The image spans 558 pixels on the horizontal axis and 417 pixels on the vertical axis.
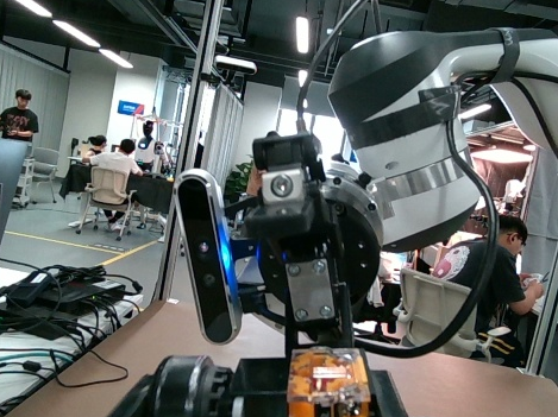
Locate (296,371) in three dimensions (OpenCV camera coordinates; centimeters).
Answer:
(0.6, 5.1, 14.2)

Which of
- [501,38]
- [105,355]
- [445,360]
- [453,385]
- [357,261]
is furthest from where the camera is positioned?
[445,360]

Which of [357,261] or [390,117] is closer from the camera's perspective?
[357,261]

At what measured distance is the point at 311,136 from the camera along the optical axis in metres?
0.221

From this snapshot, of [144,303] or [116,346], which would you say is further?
[144,303]

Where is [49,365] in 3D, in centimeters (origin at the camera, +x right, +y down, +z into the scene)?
(-44.7, 30.6, 90.2)

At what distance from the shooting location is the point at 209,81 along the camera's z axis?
4.357ft

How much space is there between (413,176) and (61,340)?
931mm

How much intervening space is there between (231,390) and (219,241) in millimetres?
105

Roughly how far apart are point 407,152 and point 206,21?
3.640 ft

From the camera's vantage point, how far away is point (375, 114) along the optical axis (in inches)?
14.81

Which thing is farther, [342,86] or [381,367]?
[381,367]

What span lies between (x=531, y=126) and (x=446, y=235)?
0.564ft

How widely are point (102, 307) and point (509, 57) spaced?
3.678 feet

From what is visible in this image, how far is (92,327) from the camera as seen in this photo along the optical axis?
3.606 ft

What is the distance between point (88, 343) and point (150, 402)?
39.19 inches

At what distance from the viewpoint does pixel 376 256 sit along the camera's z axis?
283 mm

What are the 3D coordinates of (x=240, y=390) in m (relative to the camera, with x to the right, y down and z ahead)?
(-0.011, 0.053, 0.133)

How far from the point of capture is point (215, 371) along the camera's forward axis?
0.475 feet

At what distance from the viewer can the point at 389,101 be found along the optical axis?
0.372 m

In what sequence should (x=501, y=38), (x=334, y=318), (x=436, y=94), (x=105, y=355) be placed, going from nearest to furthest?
(x=334, y=318) → (x=436, y=94) → (x=501, y=38) → (x=105, y=355)

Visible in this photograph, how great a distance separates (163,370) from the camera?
5.72 inches

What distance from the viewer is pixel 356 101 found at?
380mm
